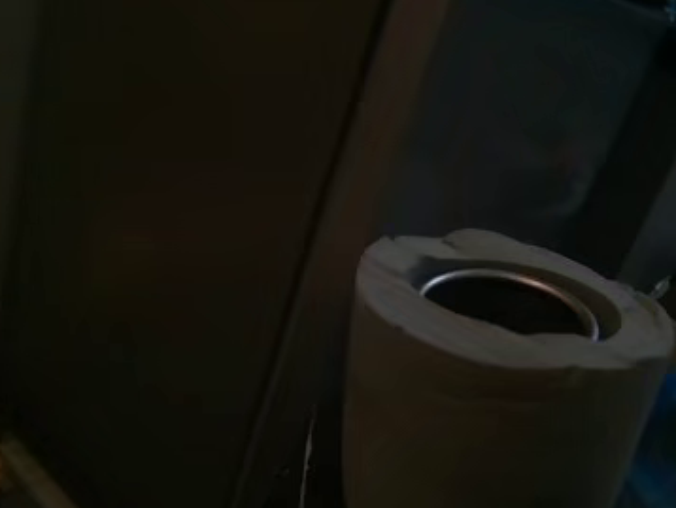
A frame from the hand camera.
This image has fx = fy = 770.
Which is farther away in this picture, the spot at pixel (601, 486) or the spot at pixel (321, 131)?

The spot at pixel (321, 131).

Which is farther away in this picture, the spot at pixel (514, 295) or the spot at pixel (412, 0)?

The spot at pixel (412, 0).

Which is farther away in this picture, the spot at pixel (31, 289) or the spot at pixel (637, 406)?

The spot at pixel (31, 289).

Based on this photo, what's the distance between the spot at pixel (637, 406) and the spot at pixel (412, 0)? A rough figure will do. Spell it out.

Fifty-three centimetres.

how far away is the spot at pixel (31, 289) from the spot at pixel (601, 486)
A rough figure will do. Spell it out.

One hundred one centimetres.

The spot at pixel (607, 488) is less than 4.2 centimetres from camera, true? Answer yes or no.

No.

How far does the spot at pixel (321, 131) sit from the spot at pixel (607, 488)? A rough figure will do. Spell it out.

Fifty-seven centimetres.

